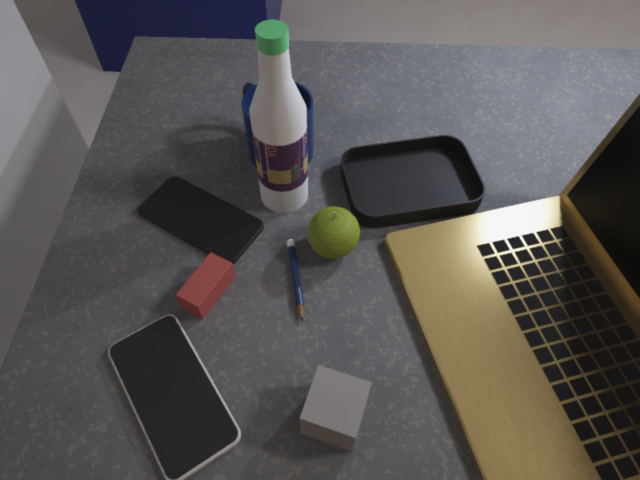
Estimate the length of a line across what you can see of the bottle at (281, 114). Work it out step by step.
Actual size ≈ 5.7 cm
Opposite edges: (250, 119), (305, 112)
Apparent size = √((305 - 250)² + (119 - 112)²) = 55 px
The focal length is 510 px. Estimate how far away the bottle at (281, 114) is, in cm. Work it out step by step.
Depth = focal length · actual size / apparent size = 510 · 5.7 / 55 = 52.9 cm
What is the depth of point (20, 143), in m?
0.839
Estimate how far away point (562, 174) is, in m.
0.673
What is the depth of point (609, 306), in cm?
54.7
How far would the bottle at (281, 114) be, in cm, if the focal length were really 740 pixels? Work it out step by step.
Depth = focal length · actual size / apparent size = 740 · 5.7 / 55 = 76.7 cm
